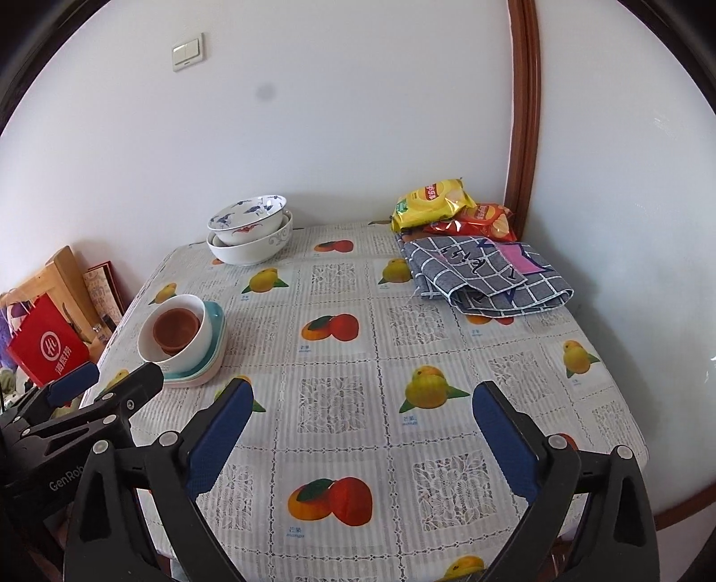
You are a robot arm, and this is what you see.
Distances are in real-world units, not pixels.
Q1. Estimate the distance that separates the spot at pixel (x=501, y=164) and the spot at pixel (x=383, y=224).
A1. roughly 38.1 centimeters

Q2. Work out how far the spot at pixel (x=383, y=224) is from the camera's viewpoint.
A2. roughly 65.3 centimeters

Q3. Calculate the distance from the spot at pixel (x=264, y=412) to the spot at pixel (x=581, y=260).
A3. roughly 67.3 centimeters

Q4. Say whether the spot at pixel (x=264, y=412) sits closer to the lens than the spot at pixel (x=270, y=107) does. (Y/N)
A4. Y

Q5. Estimate the camera's range to the spot at pixel (x=581, y=260).
A5. roughly 47.3 centimeters

Q6. For this image, is the camera closer to the spot at pixel (x=501, y=164) or not, when compared with the spot at pixel (x=189, y=167)? (Y/N)
A6. N

Q7. the depth at the spot at pixel (x=169, y=385)?
A7. roughly 31.2 centimeters

